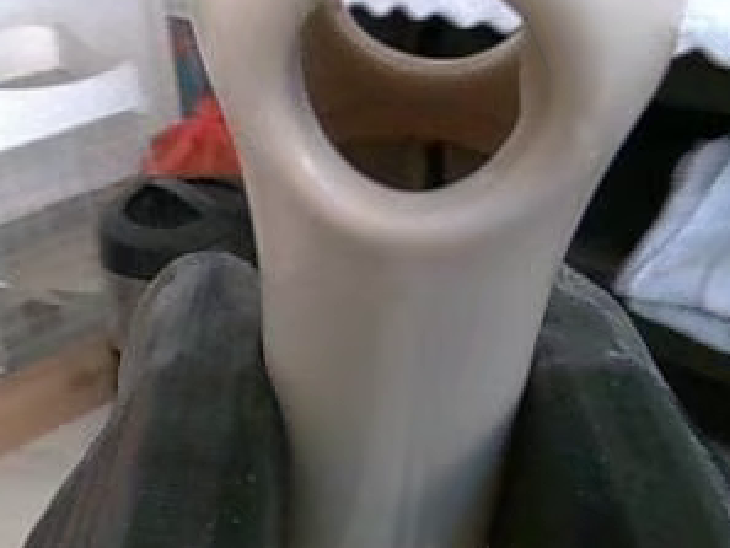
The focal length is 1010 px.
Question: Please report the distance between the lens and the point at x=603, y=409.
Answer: 75 mm

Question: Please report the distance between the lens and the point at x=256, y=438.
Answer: 70 mm

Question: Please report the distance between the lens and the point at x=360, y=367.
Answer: 71 mm

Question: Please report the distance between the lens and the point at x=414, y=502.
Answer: 79 mm

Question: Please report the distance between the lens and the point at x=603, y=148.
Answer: 64 mm

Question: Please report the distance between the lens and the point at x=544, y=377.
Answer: 81 mm

